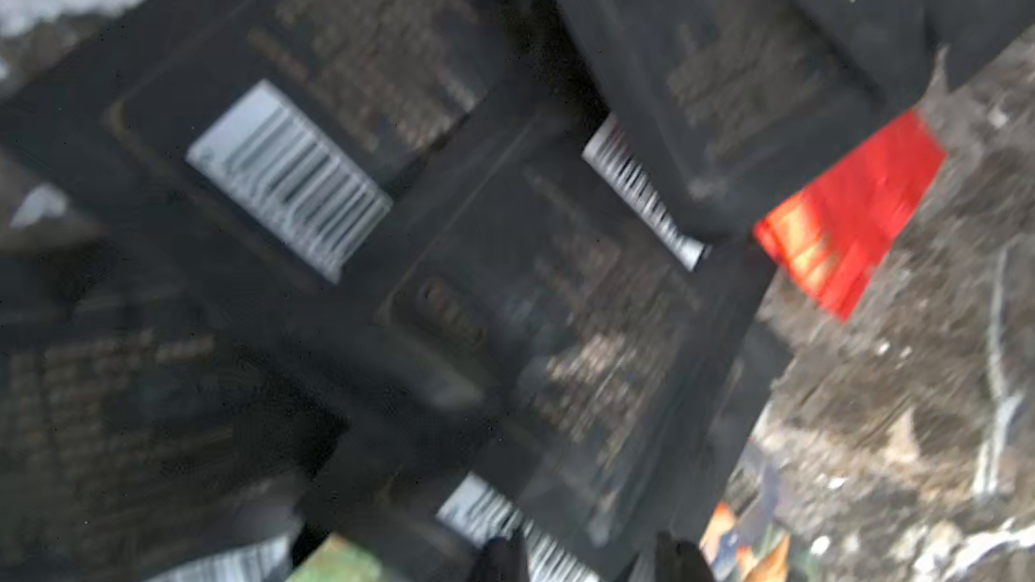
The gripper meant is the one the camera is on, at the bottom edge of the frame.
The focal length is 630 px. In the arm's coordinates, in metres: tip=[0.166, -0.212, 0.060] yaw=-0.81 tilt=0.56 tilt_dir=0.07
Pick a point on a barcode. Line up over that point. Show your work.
Barcode: pixel (269, 159)
Where the gripper would land: (555, 488)
Gap right in the image ≈ -0.047 m
Gap up in the image ≈ 0.058 m
Image right, in the arm's axes = (cos(yaw), sin(yaw)) = (cos(-0.81), sin(-0.81)) = (0.689, -0.724)
Image up, in the arm's axes = (-sin(yaw), cos(yaw)) = (0.724, 0.689)
Move = gap right × image right + gap up × image up = -0.047 × (0.689, -0.724) + 0.058 × (0.724, 0.689) = (0.010, 0.074) m
New position = tip + move = (0.166, -0.212) + (0.010, 0.074) = (0.176, -0.138) m
Distance to move = √(0.010² + 0.074²) = 0.075 m
Lined up to begin with (within 0.02 m)? 0.075 ≥ 0.02, so no
